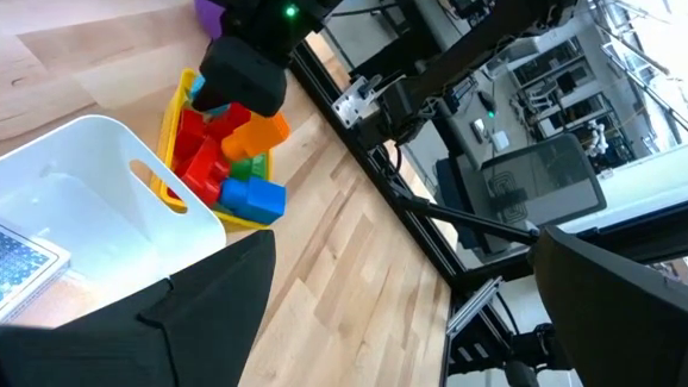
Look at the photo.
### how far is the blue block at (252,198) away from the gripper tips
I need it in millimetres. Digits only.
270

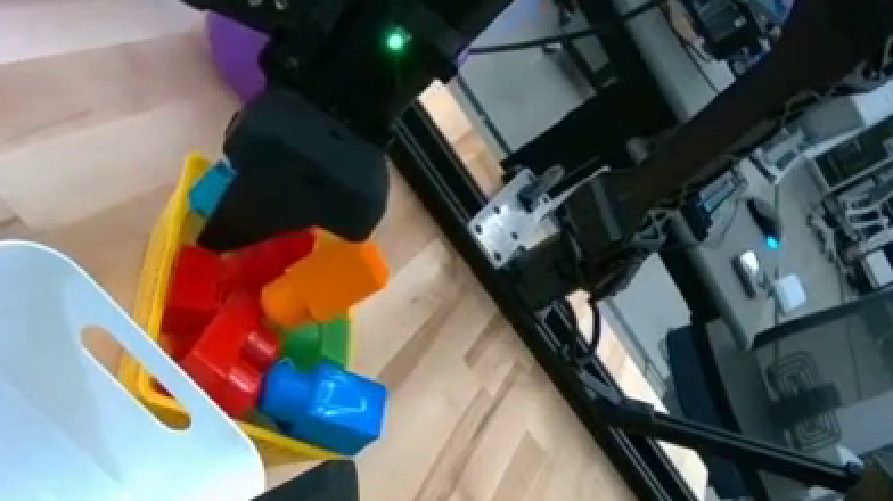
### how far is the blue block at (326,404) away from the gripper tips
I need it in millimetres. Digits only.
270

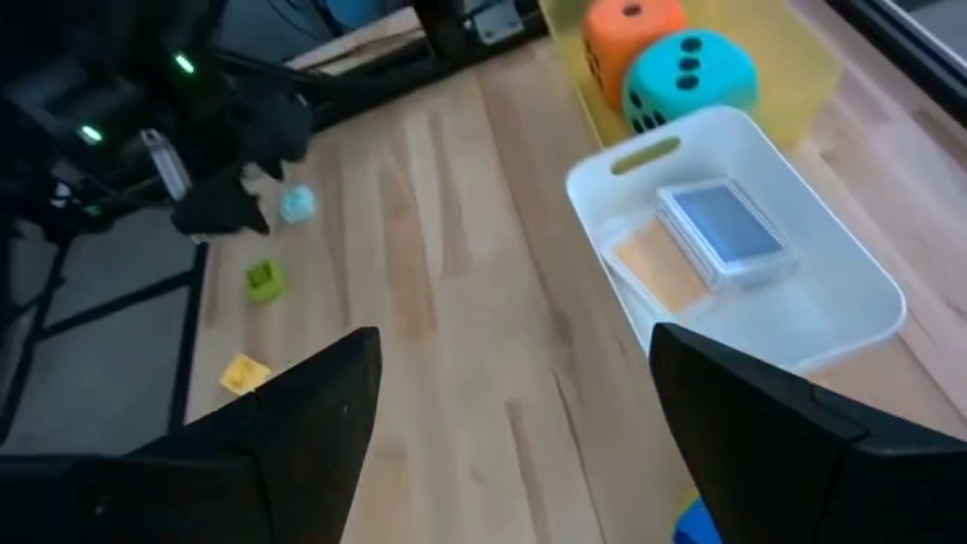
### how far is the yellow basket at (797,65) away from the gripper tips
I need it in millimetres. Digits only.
402

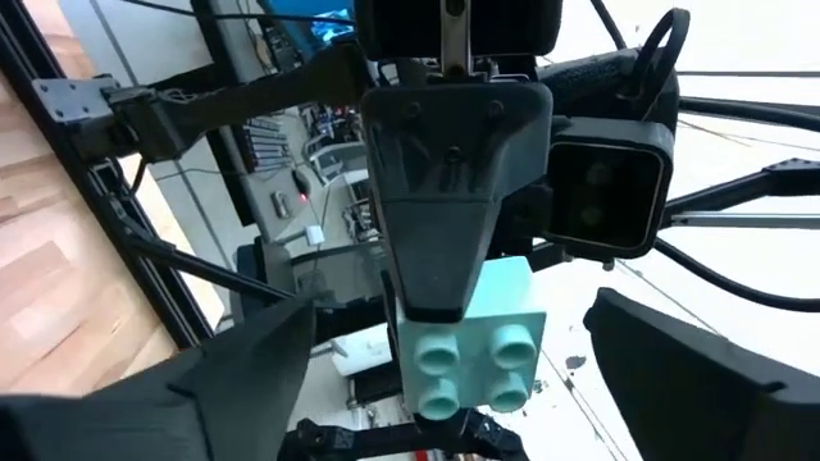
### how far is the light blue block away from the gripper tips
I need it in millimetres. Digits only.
23

